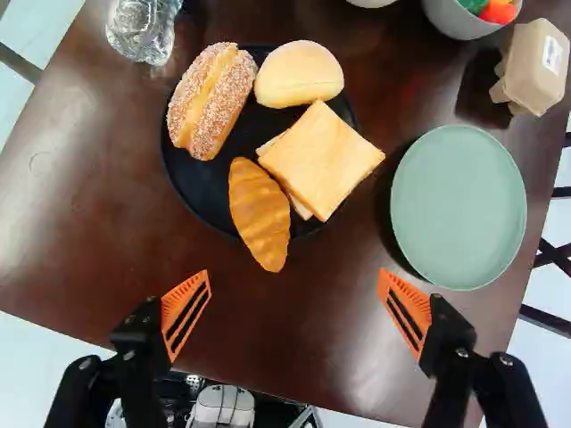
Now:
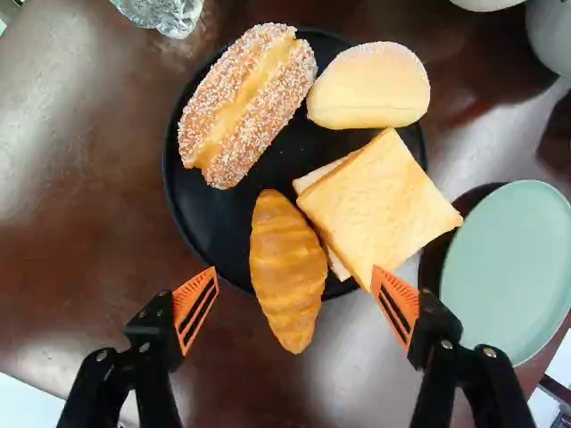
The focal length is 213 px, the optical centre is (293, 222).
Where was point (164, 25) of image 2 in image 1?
[150, 57]
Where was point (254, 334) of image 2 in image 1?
[246, 276]
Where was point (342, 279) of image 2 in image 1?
[305, 218]
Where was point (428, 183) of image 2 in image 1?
[353, 132]
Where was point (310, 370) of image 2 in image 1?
[298, 303]
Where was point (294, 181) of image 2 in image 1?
[256, 149]
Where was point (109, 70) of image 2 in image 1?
[115, 94]
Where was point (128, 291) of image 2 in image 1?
[144, 249]
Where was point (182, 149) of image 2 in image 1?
[171, 132]
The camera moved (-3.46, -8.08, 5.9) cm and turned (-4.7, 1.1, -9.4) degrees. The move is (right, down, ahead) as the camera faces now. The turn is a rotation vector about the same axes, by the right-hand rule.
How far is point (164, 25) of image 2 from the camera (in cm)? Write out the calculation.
In image 1: (150, 57)
Lens distortion: too large to triangulate
Estimated depth ≈ 16.1 cm
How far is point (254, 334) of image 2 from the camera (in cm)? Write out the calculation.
In image 1: (246, 276)
Lens distortion: small
With the camera's turn undone = (246, 276) rotated by (4.7, -1.1, 9.4) degrees = (236, 249)
Shift in y = 249 − 334 = -85 px
Pixels from centre = 249 − 222 = 27 px
Depth = (focal length × move down − pixels from centre × move ahead) ÷ shift = (213 × (-8.08) − 27 × 5.9) ÷ (-85) = (-1721.04 − 159.3) ÷ (-85) = -1880.34 ÷ (-85) = 22.1 cm
